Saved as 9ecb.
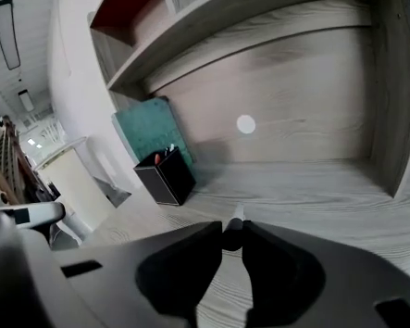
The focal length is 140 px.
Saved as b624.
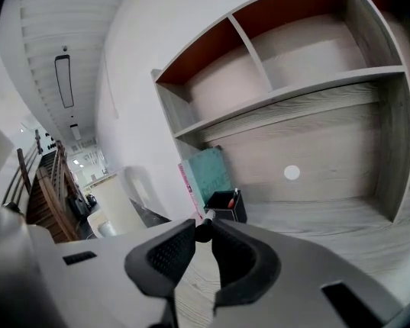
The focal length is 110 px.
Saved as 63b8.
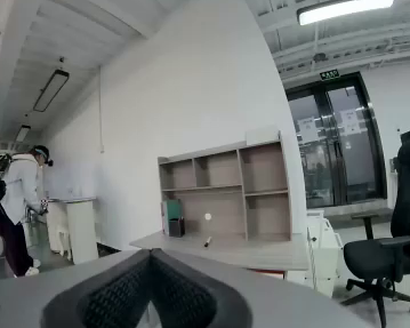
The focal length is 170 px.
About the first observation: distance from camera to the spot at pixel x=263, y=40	19.3 cm
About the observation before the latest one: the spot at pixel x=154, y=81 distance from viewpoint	33.6 cm
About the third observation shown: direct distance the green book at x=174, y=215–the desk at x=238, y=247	55.6 cm
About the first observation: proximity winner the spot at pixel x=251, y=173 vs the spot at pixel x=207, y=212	the spot at pixel x=207, y=212
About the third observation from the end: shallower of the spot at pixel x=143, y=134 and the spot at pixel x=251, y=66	the spot at pixel x=251, y=66
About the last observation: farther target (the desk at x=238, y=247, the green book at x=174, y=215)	the green book
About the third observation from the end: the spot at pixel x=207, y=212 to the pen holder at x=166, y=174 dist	12.0 cm
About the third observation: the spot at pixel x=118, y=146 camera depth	175.7 cm
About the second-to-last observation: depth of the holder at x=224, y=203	34.1 cm
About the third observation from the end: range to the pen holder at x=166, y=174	31.0 cm
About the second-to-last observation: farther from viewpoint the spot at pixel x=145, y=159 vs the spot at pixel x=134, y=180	the spot at pixel x=134, y=180
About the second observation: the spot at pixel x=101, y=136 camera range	225.5 cm
